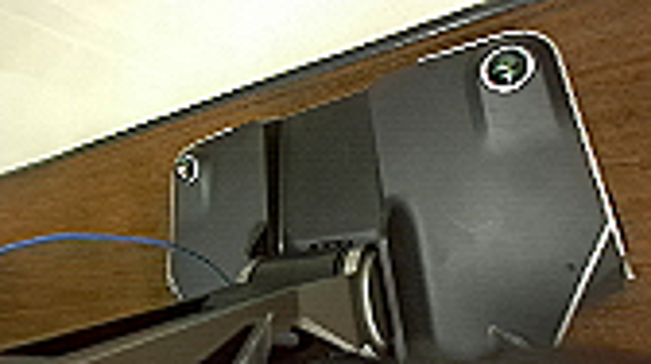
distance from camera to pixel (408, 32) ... 72.2 centimetres
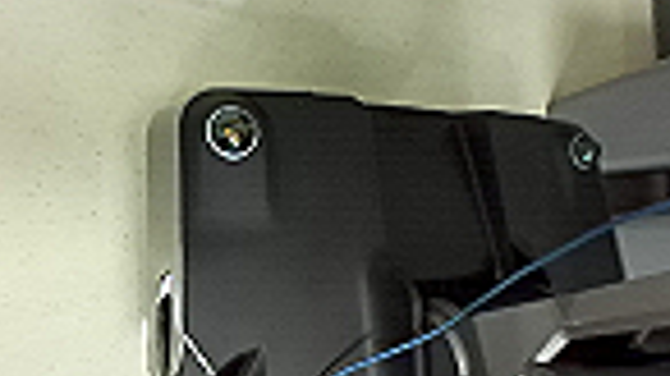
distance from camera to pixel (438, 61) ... 95.6 centimetres
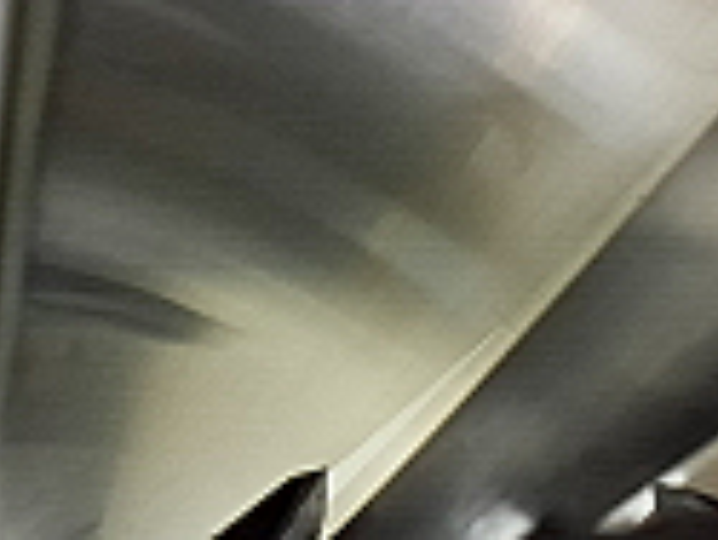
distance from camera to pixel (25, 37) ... 11.8 centimetres
